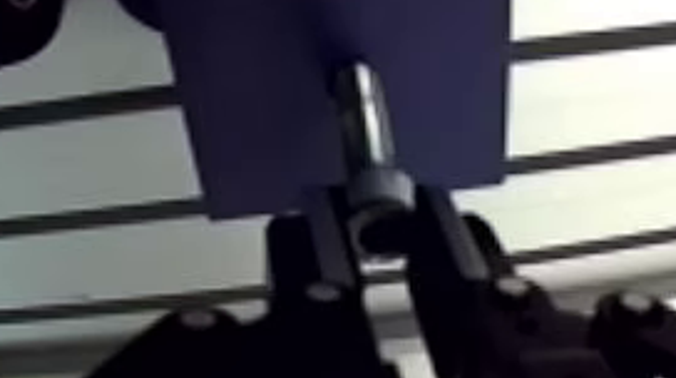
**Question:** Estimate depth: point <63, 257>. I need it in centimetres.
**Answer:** 34.2

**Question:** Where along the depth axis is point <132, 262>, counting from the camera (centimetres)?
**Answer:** 34.7

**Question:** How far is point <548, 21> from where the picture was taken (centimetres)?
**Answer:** 29.0

